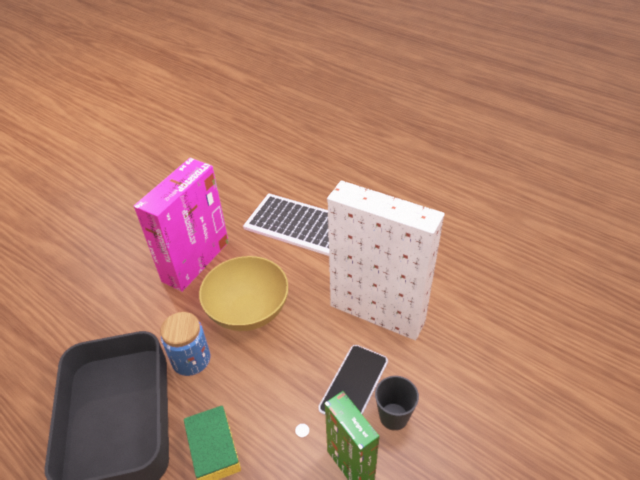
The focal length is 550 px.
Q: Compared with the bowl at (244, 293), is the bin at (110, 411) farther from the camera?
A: No.
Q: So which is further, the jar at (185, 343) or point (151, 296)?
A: Point (151, 296).
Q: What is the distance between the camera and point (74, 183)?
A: 5.0ft.
